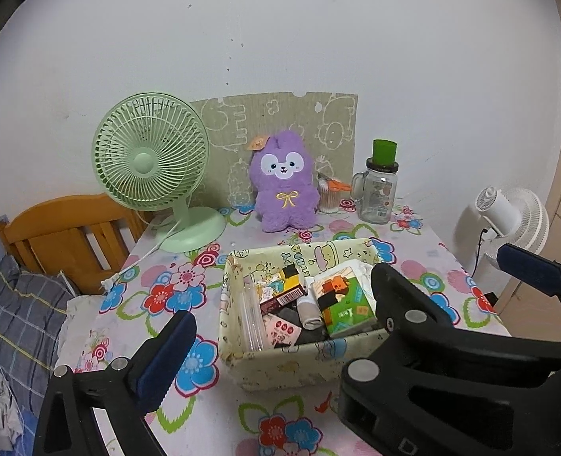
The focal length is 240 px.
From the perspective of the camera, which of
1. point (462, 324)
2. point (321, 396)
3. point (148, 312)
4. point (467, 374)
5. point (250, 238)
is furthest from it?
point (250, 238)

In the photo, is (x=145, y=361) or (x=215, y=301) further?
(x=215, y=301)

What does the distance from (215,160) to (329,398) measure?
555mm

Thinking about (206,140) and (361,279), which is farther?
(206,140)

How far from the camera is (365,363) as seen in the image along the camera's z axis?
0.053 m

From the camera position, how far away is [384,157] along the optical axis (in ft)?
1.525

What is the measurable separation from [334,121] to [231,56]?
0.293m

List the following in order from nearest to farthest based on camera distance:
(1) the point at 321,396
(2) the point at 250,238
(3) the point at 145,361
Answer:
(3) the point at 145,361
(1) the point at 321,396
(2) the point at 250,238

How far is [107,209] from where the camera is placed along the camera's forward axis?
0.575 meters

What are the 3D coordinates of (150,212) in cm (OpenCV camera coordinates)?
(-36.6, -4.8, 61.5)

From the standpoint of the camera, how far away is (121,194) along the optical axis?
14.35 inches

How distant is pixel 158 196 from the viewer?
15.37 inches

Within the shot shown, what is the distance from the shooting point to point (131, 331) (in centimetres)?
31.5

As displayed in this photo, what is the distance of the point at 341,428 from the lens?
19.3 centimetres

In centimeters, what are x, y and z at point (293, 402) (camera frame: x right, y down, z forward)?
(1.2, 19.9, 22.9)

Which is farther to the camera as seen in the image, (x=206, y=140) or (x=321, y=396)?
(x=206, y=140)

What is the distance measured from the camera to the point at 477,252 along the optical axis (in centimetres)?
59.3

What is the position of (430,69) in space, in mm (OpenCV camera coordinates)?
(385, -431, 456)

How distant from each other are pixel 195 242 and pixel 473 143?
845mm

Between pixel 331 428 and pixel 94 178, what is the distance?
2.584 feet

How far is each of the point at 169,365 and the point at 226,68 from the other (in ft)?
1.882

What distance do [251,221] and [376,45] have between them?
0.537 metres

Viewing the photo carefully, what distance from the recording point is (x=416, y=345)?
5.6 centimetres
